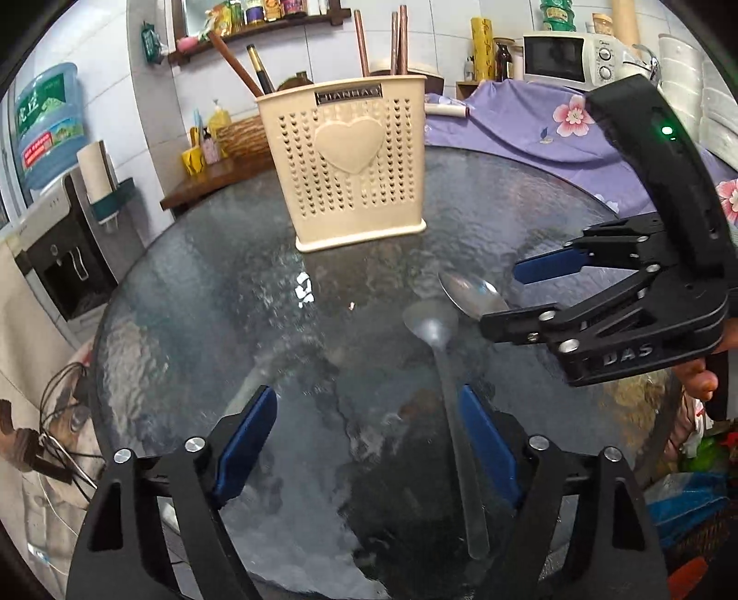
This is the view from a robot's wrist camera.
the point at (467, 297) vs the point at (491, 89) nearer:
The point at (467, 297).
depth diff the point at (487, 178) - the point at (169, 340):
19.8 cm.
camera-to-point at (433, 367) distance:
16.7 cm.
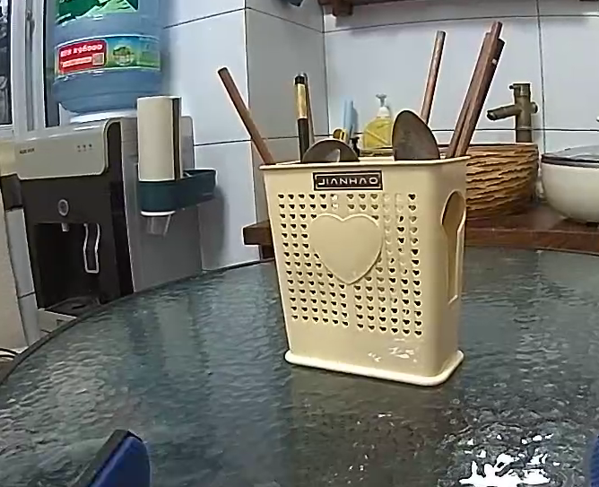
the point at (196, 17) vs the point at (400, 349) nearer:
The point at (400, 349).
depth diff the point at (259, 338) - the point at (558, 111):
-75.1 cm.
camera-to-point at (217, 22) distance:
119.3 cm.
